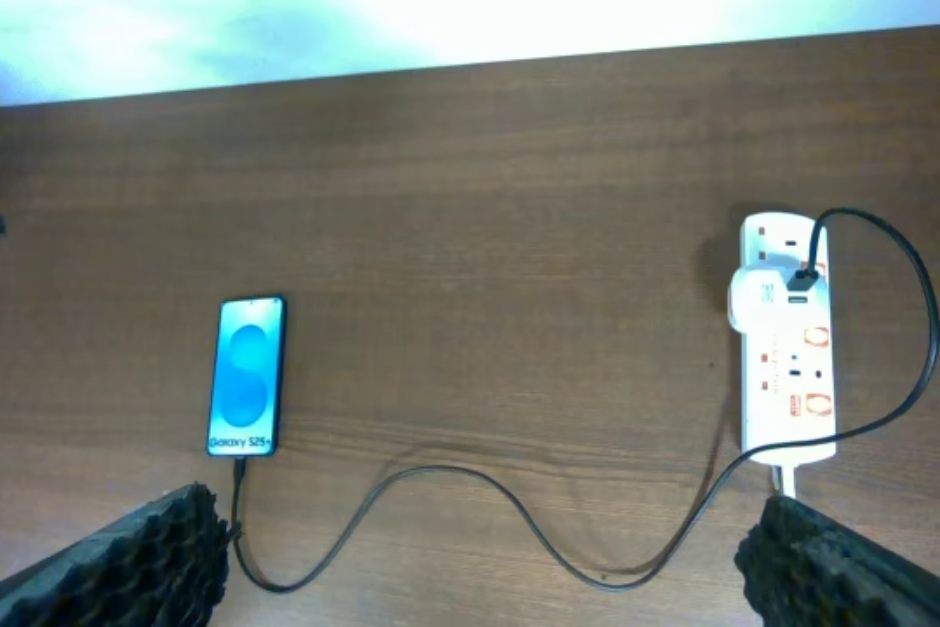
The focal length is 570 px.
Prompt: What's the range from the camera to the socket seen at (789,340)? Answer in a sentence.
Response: The distance from the camera to the socket seen at (789,340) is 45.1 cm.

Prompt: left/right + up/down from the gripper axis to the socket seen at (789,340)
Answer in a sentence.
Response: To line the gripper up with the socket seen at (789,340) in its own frame, it should move 23.7 cm to the right and 13.7 cm down.

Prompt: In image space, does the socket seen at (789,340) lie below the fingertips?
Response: No.

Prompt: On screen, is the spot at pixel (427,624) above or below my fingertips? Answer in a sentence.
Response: In the picture, the spot at pixel (427,624) is below the fingertips.

